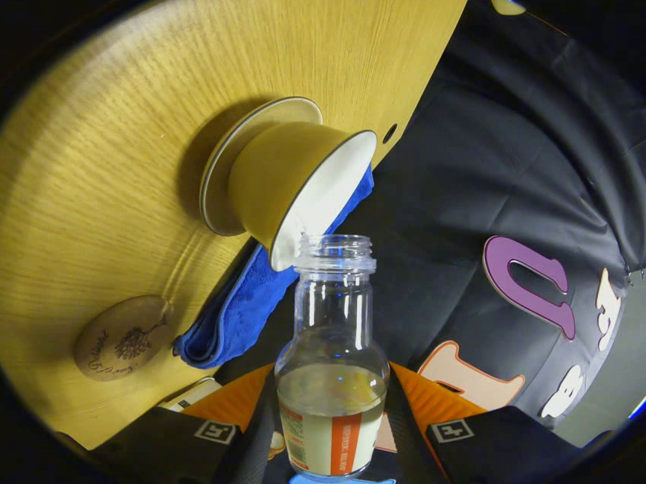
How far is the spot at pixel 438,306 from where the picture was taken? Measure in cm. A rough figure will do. The spot at pixel 438,306 sits about 50 centimeters away.
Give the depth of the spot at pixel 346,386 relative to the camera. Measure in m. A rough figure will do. Its depth is about 0.10 meters.
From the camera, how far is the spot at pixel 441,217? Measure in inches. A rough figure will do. Close to 22 inches.
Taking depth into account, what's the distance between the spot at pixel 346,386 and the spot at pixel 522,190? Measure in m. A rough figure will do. Roughly 0.79 meters in a straight line.
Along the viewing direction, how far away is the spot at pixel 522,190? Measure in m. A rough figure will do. I'd estimate 0.55 meters.
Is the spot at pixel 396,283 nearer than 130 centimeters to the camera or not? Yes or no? Yes
